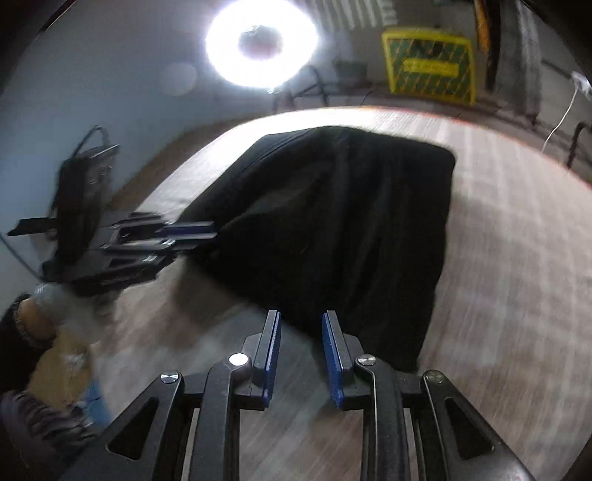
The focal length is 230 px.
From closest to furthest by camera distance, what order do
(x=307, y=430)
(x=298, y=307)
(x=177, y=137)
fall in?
1. (x=307, y=430)
2. (x=298, y=307)
3. (x=177, y=137)

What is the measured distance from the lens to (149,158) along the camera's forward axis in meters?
2.116

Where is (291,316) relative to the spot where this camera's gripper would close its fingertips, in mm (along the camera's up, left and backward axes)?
(-7, 4, -31)

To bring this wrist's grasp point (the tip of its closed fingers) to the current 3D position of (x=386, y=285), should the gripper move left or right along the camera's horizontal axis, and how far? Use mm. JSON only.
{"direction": "right", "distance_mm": 59}

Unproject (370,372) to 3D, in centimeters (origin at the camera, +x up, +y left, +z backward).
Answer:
(-4.2, -2.7, -7.2)

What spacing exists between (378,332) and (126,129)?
9.455 feet

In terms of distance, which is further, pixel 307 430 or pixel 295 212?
pixel 295 212

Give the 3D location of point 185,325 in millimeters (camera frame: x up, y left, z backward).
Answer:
(-64, 101, -186)

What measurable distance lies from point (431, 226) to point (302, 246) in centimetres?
10.4

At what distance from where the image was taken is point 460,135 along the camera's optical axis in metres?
0.246

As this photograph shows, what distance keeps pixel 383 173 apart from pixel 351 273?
0.096 metres

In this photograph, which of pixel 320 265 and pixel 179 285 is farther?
pixel 179 285

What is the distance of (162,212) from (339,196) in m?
0.344

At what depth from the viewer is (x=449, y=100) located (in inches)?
21.70

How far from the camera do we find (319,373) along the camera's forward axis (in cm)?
12.9

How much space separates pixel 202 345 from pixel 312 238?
127 millimetres

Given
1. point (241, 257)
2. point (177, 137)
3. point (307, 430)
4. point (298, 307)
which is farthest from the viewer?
point (177, 137)

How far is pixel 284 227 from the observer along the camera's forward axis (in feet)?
0.625

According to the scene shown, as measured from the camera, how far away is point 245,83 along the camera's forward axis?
0.505 m

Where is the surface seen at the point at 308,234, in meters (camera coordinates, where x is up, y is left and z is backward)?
(0.017, -0.010, -0.185)

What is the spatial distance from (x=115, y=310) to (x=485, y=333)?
0.380 meters

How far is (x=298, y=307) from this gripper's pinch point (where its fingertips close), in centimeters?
3.2

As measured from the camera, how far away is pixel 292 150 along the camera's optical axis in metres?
0.223

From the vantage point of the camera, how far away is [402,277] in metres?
0.142

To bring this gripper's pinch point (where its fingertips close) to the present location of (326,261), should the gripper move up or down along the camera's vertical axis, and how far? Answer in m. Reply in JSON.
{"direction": "up", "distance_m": 0.032}

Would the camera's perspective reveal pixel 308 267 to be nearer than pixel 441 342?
No

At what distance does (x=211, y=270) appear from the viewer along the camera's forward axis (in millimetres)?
218
